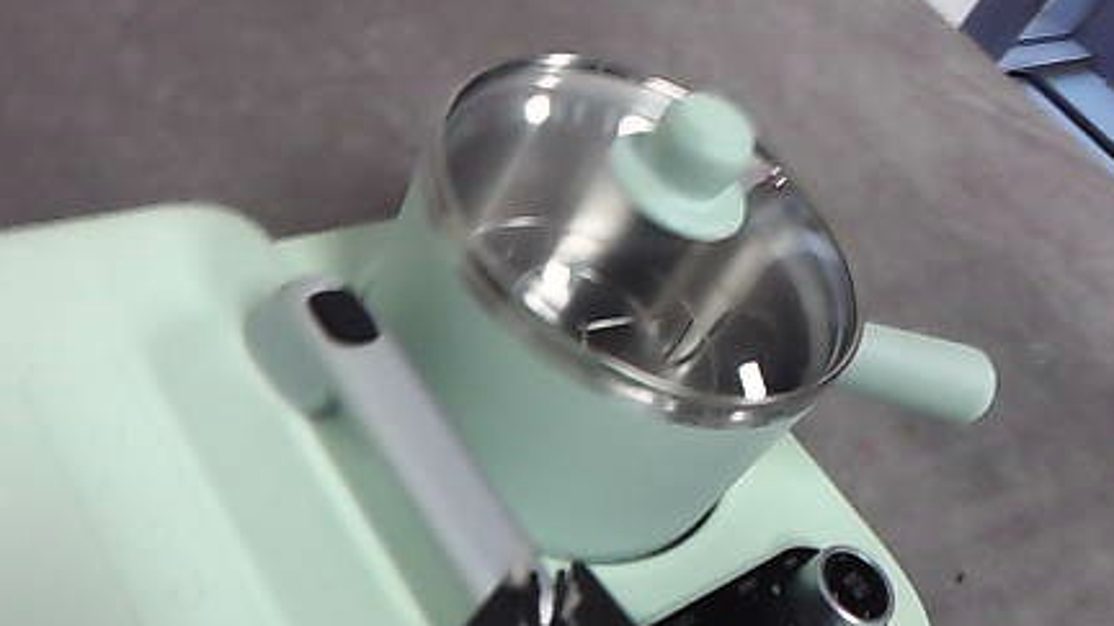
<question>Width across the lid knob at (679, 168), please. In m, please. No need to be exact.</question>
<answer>0.04 m</answer>
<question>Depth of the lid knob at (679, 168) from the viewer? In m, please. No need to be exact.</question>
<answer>0.36 m</answer>
